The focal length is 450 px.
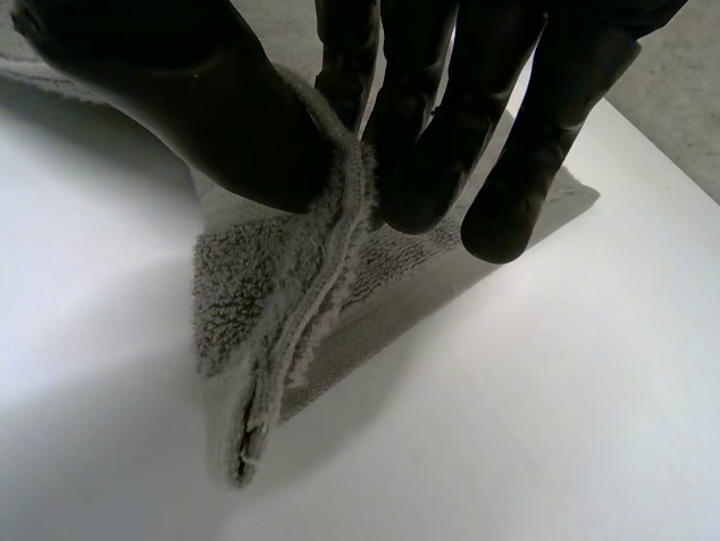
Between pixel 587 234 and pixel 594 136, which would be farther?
pixel 594 136

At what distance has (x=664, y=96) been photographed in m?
0.559

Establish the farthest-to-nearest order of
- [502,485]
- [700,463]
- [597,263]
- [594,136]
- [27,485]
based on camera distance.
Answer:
[594,136], [597,263], [700,463], [502,485], [27,485]

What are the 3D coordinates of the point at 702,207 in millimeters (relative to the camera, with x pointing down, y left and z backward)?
(-71, -387, -504)

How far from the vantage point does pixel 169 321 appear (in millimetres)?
154

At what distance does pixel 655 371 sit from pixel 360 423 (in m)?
0.199

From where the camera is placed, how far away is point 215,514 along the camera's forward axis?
128mm

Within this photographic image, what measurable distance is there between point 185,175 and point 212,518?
0.438ft

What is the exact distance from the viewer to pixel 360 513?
0.143 meters

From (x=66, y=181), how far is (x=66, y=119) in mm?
36

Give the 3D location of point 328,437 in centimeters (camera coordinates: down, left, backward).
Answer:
(5.7, 1.1, -15.3)

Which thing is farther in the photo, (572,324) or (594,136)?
(594,136)

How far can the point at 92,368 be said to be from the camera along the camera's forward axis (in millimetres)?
137

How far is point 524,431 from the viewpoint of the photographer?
19.2cm

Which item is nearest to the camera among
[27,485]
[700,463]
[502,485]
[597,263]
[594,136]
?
[27,485]

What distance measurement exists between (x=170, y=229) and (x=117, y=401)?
0.068 m

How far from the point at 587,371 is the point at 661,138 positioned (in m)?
0.487

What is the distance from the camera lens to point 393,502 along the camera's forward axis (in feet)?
0.489

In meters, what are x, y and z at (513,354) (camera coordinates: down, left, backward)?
(0.040, -0.074, -0.216)

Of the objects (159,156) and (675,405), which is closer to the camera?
(159,156)

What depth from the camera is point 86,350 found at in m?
0.139

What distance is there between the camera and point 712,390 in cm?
27.8

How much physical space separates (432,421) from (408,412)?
0.035ft
